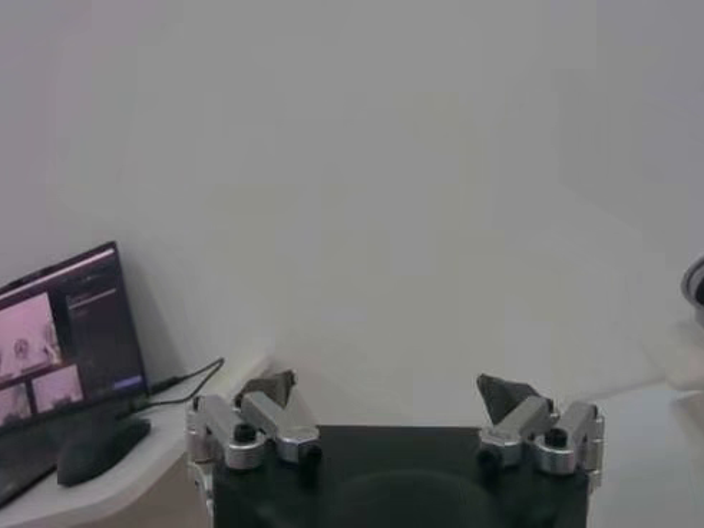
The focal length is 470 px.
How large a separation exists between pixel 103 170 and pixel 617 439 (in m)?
0.831

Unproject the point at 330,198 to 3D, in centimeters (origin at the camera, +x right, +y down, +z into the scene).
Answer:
(-3.1, -9.5, 69.0)

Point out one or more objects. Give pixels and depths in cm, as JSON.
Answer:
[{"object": "laptop", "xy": [46, 345], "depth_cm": 80.1}]

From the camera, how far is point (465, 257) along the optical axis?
2.159 ft

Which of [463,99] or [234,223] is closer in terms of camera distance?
[463,99]

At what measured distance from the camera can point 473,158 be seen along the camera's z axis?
63.6cm

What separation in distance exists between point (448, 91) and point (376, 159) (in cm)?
13.3

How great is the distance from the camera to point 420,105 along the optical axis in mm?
642

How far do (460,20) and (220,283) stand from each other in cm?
51.5

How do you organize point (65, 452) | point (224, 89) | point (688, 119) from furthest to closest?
point (224, 89), point (688, 119), point (65, 452)

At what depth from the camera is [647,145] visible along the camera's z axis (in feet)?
1.921

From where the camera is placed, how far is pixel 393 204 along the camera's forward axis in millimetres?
670

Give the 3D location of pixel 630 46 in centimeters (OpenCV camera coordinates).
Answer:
(34.9, -27.2, 57.4)

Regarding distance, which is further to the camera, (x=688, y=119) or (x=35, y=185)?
(x=35, y=185)

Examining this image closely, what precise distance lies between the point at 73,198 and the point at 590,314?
0.820 meters

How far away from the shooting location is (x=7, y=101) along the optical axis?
0.792 metres

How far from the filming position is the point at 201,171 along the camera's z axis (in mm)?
730

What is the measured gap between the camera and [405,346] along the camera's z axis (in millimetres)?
697
